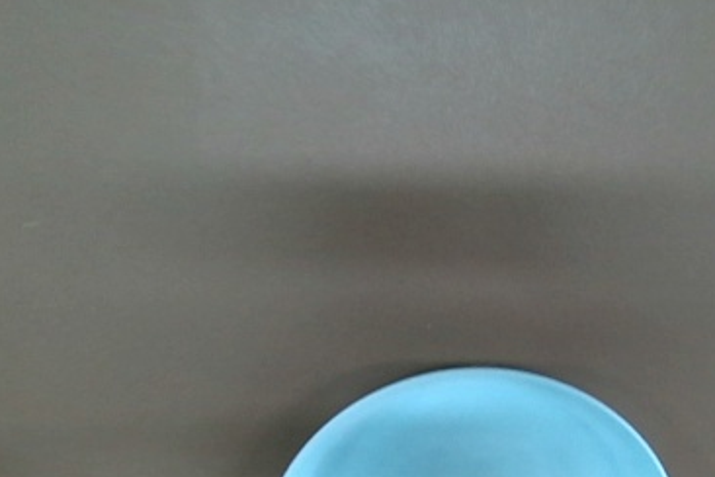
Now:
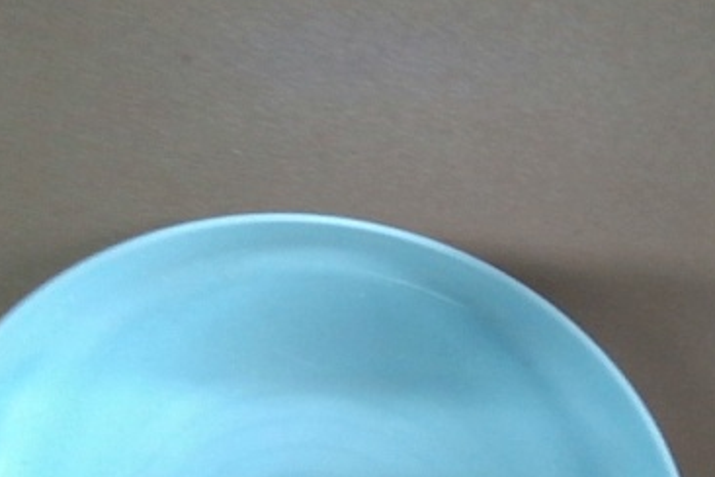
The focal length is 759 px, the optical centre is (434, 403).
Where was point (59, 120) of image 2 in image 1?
[328, 321]
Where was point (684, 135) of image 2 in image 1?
[662, 299]
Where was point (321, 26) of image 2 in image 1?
[466, 263]
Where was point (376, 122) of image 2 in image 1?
[497, 307]
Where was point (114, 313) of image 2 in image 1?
[365, 419]
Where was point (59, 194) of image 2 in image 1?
[329, 358]
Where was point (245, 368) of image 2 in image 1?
[431, 438]
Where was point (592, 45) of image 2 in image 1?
[610, 260]
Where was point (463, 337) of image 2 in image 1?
[549, 413]
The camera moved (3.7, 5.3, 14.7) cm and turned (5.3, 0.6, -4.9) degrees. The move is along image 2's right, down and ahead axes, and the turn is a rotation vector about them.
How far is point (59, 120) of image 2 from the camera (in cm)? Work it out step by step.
Match in image 1: (328, 321)
Lens distortion: small
Without the rotation = (328, 321) rotated by (-5.3, -0.6, 4.9) degrees = (325, 382)
Disparity in x = 325 − 59 = 266 px
Pixels from centre = 325 − 434 = -109 px
Depth = (focal length × move right − pixels from centre × move ahead) / disparity = (759 × 3.7 − (-109) × 14.7) / 266 = (2808.3 − (-1602.3)) / 266 = 4410.6 / 266 = 16.6 cm
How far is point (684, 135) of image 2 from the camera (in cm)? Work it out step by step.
Match in image 1: (662, 299)
Lens distortion: small
Without the rotation = (662, 299) rotated by (-5.3, -0.6, 4.9) degrees = (657, 389)
Disparity in y = 389 − 135 = 254 px
Pixels from centre = 389 − 403 = -14 px
Depth = (focal length × move down − pixels from centre × move ahead) / disparity = (759 × 5.3 − (-14) × 14.7) / 254 = (4022.7 − (-205.8)) / 254 = 4228.5 / 254 = 16.6 cm
